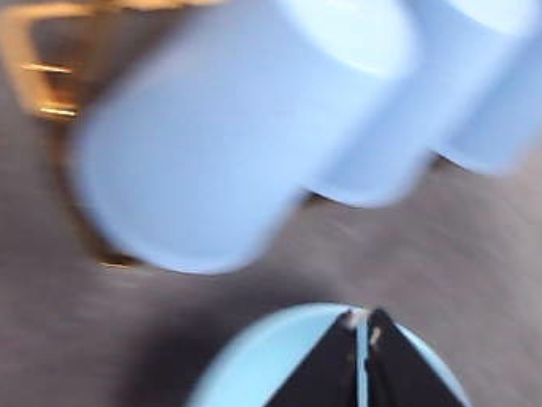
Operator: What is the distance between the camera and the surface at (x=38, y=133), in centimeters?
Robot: 33 cm
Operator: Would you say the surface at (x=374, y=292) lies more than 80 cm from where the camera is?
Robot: no
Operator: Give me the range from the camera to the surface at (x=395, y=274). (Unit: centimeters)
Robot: 37 cm
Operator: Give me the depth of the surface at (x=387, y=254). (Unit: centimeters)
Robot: 37 cm
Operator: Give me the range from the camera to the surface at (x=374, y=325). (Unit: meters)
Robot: 0.11 m
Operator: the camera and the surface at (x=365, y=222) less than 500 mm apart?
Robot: yes
